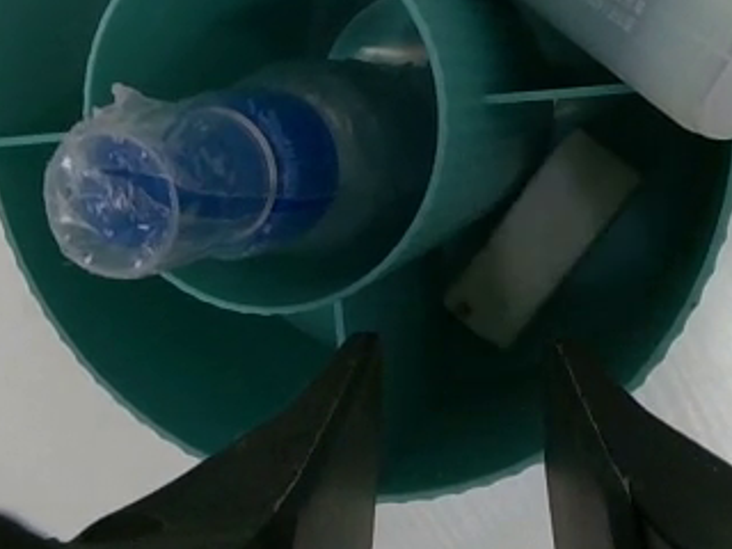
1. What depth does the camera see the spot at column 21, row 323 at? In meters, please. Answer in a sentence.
From where the picture was taken, the spot at column 21, row 323 is about 0.317m away.
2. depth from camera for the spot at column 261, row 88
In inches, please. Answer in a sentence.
From the lens, the spot at column 261, row 88 is about 5.3in away.
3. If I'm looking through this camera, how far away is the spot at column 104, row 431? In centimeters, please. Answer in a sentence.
The distance from the camera to the spot at column 104, row 431 is 31.4cm.
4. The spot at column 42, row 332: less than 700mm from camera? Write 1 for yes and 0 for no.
1
